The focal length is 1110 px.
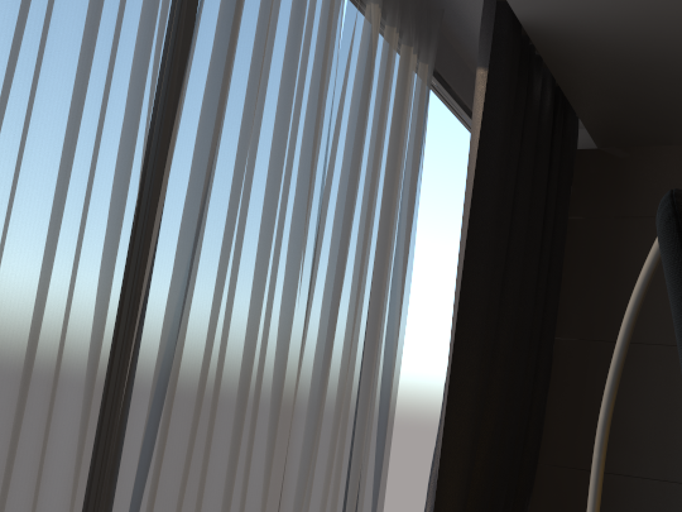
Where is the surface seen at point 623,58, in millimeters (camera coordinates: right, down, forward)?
(1254, -874, 4843)

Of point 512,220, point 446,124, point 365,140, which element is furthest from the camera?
point 446,124

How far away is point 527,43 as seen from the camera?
5.22 meters

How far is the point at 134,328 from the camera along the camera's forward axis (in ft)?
9.71

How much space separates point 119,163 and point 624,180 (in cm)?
403

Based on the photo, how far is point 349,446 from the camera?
177 inches

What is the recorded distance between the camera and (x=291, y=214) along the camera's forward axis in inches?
150

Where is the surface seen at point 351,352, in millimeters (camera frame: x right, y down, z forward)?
(43, 376, 4425)

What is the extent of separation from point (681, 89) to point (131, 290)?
3188 millimetres

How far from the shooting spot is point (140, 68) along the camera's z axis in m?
2.83

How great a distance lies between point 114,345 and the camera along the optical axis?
288 centimetres

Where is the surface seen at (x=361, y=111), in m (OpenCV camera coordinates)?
(0.08, -0.55, 4.24)

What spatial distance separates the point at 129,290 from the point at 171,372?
34 centimetres

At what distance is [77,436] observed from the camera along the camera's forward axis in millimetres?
2725

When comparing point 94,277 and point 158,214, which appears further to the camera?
point 158,214

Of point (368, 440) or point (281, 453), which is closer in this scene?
point (281, 453)

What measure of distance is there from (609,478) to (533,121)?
6.51 ft

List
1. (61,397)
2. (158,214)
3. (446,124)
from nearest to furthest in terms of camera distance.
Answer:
(61,397) → (158,214) → (446,124)

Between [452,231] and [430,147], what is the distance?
619 millimetres

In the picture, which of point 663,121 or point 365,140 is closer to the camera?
point 365,140

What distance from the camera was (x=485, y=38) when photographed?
4.59 meters

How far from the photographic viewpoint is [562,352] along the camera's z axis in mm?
6234

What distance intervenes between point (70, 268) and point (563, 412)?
13.3ft
